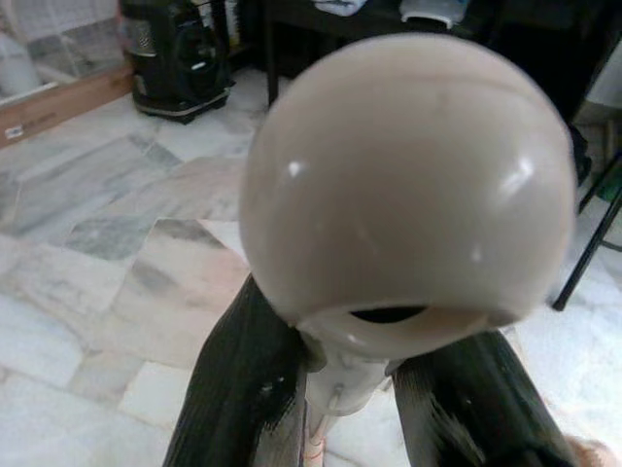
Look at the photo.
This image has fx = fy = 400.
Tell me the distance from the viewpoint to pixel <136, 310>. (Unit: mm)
Maybe 879 mm.
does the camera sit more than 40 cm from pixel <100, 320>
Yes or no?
Yes.
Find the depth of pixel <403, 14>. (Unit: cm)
100.9 cm from the camera.
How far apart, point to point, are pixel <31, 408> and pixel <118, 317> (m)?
approx 0.213 m
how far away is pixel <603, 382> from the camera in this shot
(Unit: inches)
Close to 32.0 in.
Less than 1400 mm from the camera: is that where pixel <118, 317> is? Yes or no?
Yes.
